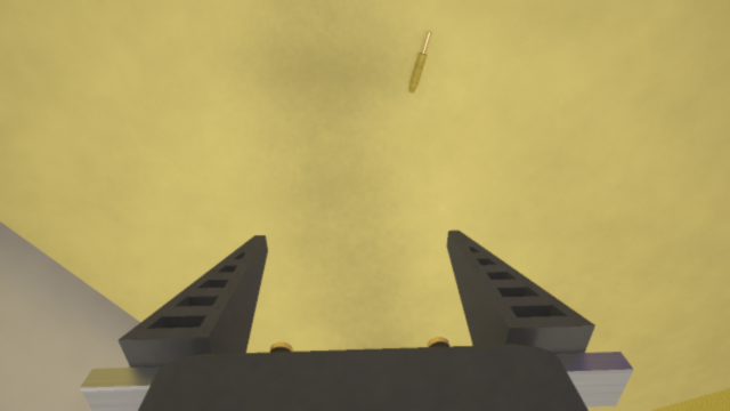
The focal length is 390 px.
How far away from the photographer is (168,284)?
47.3 cm

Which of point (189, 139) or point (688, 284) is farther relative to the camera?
point (688, 284)

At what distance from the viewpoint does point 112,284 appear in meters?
0.470

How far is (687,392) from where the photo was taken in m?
0.629

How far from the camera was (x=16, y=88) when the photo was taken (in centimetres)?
34.0

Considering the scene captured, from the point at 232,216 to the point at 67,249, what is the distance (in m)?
0.198

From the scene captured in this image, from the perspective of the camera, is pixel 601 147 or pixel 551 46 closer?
pixel 551 46

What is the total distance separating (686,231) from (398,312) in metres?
0.350

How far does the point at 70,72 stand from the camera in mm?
334

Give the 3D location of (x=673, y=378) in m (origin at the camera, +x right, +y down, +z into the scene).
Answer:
(0.485, 0.272, 0.607)

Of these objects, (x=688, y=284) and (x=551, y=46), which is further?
(x=688, y=284)

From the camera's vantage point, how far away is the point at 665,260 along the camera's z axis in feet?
1.542

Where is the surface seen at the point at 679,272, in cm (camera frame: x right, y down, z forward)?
(39.1, 8.3, 48.1)

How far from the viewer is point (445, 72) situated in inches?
13.42

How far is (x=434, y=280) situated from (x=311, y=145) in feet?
0.749

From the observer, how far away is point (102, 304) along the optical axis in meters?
0.524

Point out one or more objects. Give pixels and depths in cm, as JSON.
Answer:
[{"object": "plug", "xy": [419, 65], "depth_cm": 33.0}]

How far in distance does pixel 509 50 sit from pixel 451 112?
0.070m
